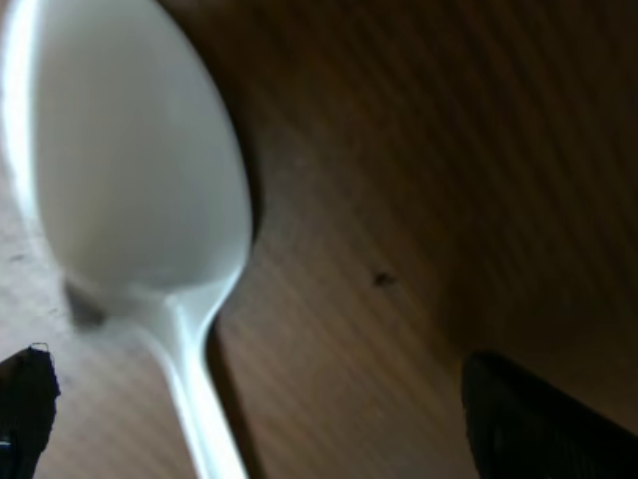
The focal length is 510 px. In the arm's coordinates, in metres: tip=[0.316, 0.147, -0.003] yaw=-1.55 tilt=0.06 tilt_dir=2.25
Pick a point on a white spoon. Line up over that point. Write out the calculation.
White spoon: pixel (118, 135)
Going straight down, the gripper lands at: (250, 346)
Offset right in the picture ≈ -0.022 m
Offset up in the picture ≈ 0.045 m
Picture right, in the arm's axes = (cos(yaw), sin(yaw)) = (cos(-1.55), sin(-1.55)) = (0.021, -1.000)
Picture up, in the arm's axes = (-sin(yaw), cos(yaw)) = (1.000, 0.021)
Move = offset right × picture right + offset up × picture up = -0.022 × (0.021, -1.000) + 0.045 × (1.000, 0.021) = (0.045, 0.023) m
New position = tip + move = (0.316, 0.147) + (0.045, 0.023) = (0.361, 0.170) m
Length of the move = √(0.045² + 0.023²) = 0.051 m
Lined up before moving (within 0.02 m)? 0.051 ≥ 0.02, so no
